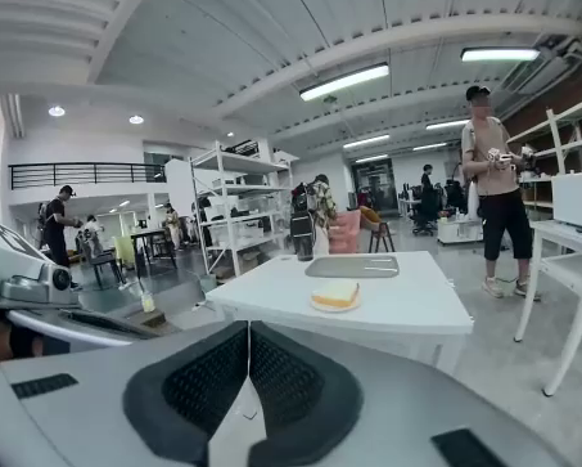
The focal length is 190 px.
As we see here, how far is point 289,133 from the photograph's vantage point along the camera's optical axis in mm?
4331

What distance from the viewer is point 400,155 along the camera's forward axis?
226.33 inches

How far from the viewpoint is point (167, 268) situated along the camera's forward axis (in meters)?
3.111

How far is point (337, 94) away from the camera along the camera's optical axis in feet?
10.262

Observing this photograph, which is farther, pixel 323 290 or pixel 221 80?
pixel 221 80

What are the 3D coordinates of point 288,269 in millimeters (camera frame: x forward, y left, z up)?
(934, 10, -173)

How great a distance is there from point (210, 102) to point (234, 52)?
1.081 metres

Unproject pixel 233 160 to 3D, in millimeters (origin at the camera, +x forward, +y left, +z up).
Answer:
(2523, 787, 1033)

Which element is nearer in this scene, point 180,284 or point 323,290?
point 323,290

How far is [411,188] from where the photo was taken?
5509mm

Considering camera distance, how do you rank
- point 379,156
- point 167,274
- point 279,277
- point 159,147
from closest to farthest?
point 279,277 → point 167,274 → point 379,156 → point 159,147

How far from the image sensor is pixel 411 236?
4420 millimetres

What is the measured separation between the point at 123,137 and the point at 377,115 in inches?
341.19

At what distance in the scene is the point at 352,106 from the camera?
3.614 meters

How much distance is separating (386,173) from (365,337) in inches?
263.80

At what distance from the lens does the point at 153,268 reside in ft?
10.370

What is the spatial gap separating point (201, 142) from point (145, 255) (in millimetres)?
5457

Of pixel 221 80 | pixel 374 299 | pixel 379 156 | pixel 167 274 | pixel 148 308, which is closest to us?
pixel 374 299

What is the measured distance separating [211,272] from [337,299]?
2.457 metres

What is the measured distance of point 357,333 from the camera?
463 mm

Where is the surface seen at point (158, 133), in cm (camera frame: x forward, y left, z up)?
(615.5, 524.6, 413.8)

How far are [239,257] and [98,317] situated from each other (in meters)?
2.496

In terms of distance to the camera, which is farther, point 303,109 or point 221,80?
point 303,109
